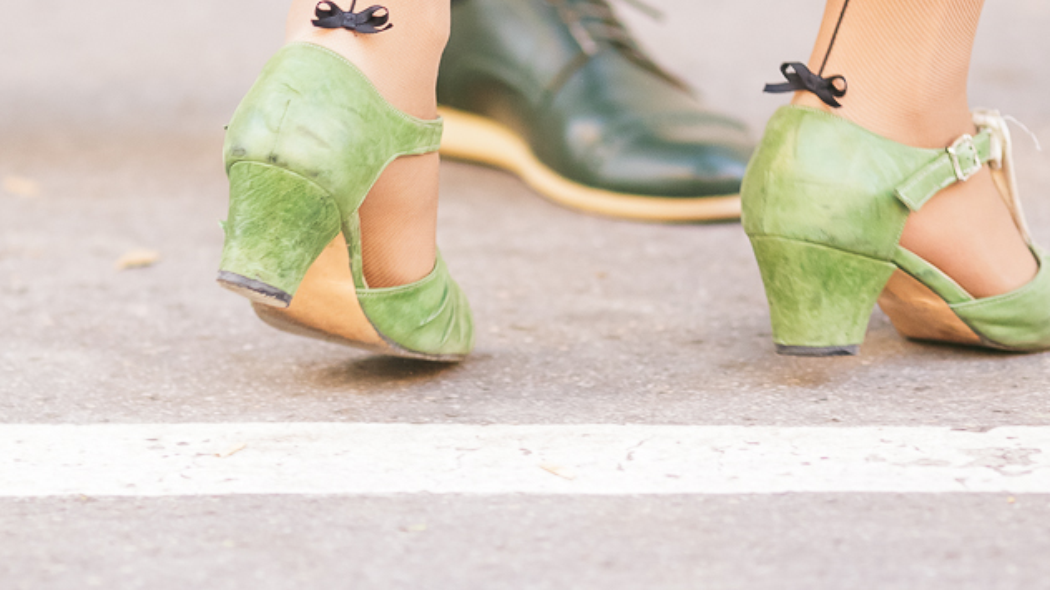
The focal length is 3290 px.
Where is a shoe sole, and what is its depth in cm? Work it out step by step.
Location: (564, 191)
Edges: (444, 133), (735, 218)
Apparent size = √((735 − 444)² + (218 − 133)²) = 303 px
Actual size ≈ 19.0 cm
Depth = focal length × actual size / apparent size = 3290 × 19.0 / 303 = 206.3 cm
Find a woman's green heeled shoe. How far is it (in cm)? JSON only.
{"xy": [863, 253], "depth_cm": 165.1}
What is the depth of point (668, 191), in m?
1.979
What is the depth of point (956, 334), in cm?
172.6
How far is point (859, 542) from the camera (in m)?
1.519
